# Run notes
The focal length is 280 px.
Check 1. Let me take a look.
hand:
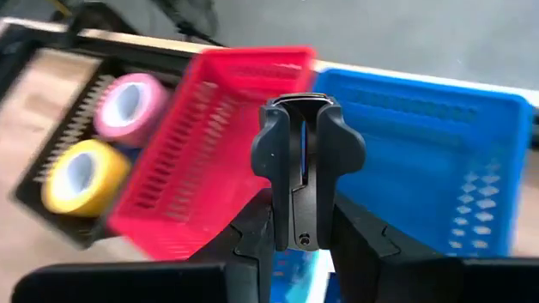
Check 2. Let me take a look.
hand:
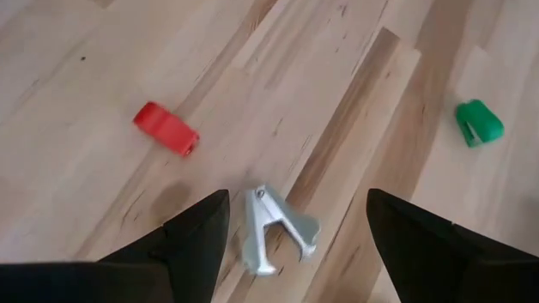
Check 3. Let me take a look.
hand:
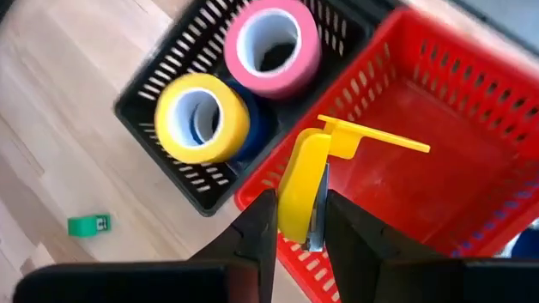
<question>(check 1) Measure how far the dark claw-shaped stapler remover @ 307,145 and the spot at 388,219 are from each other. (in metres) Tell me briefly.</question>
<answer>My estimate is 0.134 meters.</answer>
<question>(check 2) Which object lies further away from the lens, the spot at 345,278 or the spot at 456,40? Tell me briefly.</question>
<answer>The spot at 456,40 is the farther one.</answer>
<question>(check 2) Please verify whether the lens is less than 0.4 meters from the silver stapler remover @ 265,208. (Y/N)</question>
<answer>Y</answer>
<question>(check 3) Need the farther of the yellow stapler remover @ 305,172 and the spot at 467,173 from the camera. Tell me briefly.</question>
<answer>I'd go with the spot at 467,173.</answer>
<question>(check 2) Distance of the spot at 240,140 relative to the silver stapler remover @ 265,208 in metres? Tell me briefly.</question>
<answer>It comes to 0.053 meters.</answer>
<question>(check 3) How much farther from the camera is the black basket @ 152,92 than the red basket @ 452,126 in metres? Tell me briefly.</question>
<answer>Around 0.036 meters, I think.</answer>
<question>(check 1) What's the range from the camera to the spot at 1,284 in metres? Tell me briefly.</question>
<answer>It's about 0.283 meters away.</answer>
